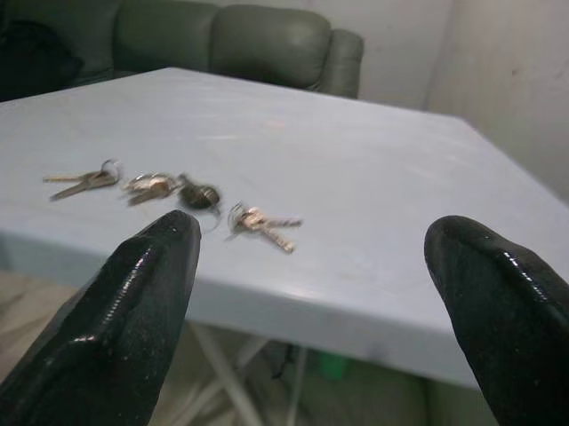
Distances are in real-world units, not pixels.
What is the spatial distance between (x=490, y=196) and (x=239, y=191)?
287 mm

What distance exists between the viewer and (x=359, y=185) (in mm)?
393

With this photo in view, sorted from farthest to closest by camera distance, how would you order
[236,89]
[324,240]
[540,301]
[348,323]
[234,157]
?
[236,89]
[234,157]
[324,240]
[348,323]
[540,301]

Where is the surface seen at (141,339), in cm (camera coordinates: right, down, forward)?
(-2.6, 2.4, 6.5)

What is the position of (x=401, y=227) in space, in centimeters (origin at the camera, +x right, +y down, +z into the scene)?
(10.5, 1.6, 31.7)

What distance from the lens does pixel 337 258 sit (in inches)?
10.36

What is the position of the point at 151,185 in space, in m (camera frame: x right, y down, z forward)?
(-0.119, -0.022, 0.326)

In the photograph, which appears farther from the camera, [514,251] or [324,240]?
[324,240]

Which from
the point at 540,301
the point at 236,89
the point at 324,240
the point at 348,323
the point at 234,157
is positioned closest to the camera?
the point at 540,301

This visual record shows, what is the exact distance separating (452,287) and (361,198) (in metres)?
0.28

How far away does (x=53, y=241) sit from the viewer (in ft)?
0.81

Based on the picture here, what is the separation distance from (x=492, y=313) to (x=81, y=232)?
0.26 metres

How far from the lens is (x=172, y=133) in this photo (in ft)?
1.58

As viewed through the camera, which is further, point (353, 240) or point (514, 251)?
point (353, 240)

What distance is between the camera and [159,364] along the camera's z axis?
73 millimetres

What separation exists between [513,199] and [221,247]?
347 millimetres

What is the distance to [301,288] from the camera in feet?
0.76

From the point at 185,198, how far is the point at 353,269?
0.15 metres

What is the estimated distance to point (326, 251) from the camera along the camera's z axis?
0.27m

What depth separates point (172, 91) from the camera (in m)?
0.73

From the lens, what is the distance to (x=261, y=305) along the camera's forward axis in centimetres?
22.8

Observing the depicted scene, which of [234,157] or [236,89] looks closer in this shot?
[234,157]

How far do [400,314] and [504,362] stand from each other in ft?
0.51
